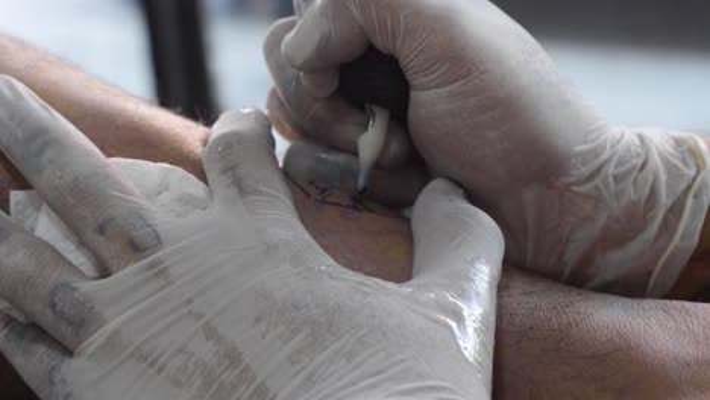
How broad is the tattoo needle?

0.008 metres

